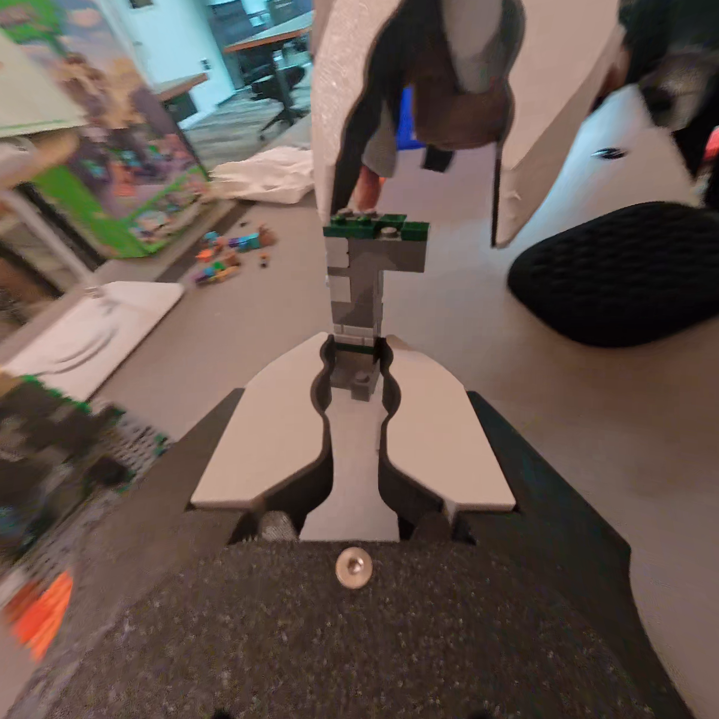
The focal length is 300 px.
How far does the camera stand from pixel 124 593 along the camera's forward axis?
0.049 meters

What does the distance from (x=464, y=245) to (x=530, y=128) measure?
0.266 meters

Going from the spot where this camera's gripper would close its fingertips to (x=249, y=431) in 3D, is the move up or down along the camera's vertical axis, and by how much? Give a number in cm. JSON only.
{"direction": "down", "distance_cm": 2.8}

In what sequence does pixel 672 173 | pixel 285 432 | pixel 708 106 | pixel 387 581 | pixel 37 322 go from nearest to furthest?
pixel 387 581 → pixel 285 432 → pixel 672 173 → pixel 37 322 → pixel 708 106

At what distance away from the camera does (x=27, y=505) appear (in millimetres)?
228

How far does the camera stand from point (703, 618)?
133 mm

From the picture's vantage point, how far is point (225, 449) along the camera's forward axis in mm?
73

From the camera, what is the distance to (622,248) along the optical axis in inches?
9.93

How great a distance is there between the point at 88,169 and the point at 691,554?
657 mm

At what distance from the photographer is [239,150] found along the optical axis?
325.9 cm

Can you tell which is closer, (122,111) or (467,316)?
(467,316)

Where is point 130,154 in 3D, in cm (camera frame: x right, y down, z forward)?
(-32.7, -29.3, 43.0)

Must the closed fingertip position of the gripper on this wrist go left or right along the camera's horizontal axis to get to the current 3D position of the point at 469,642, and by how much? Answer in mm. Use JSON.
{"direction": "right", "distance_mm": 16}

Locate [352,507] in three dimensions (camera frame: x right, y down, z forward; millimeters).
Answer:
(-4, 93, 190)

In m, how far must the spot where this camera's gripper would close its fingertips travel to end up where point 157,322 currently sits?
0.323

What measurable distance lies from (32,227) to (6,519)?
287 mm

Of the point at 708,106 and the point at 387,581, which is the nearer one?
the point at 387,581

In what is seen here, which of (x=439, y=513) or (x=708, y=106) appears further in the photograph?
(x=708, y=106)

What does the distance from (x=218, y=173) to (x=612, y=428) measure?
0.702 m

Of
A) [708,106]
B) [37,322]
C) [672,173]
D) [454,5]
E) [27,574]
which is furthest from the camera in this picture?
[708,106]

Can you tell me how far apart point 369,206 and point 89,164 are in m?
0.456

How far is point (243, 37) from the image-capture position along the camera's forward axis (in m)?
2.894

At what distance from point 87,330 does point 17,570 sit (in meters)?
0.251

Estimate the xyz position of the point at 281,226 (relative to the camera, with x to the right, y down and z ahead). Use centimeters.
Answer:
(-11.6, -19.7, 44.7)

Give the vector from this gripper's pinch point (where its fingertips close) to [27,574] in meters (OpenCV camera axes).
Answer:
(-0.218, 0.151, 0.056)

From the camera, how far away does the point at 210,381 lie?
282mm

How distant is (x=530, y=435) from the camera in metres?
0.195
